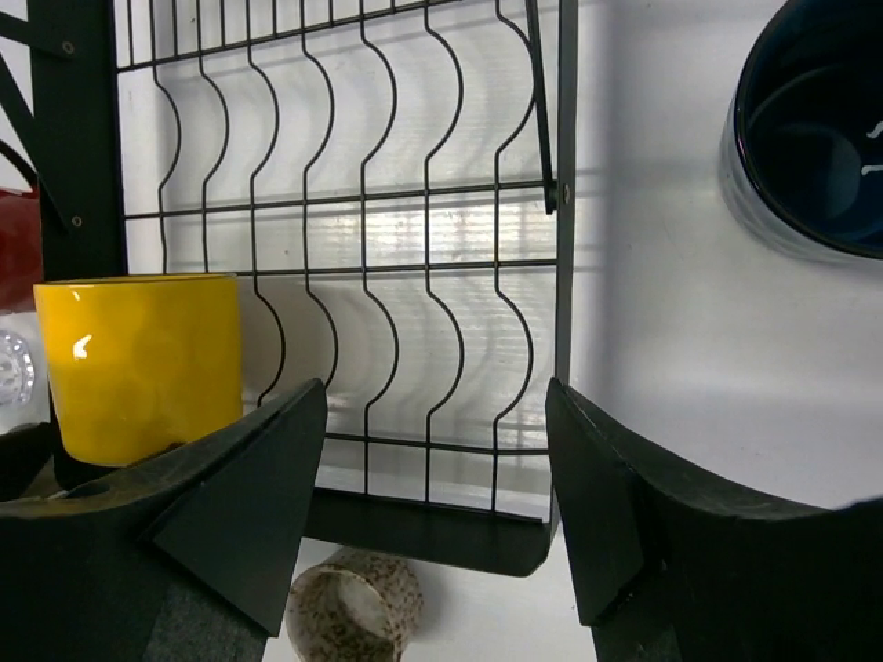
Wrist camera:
Q: how far are the fingertips from the yellow cup at (142, 348) in millimetres?
162 millimeters
Q: how far are the fingertips from the low speckled cup at (356, 603) in millimetres?
234 millimeters
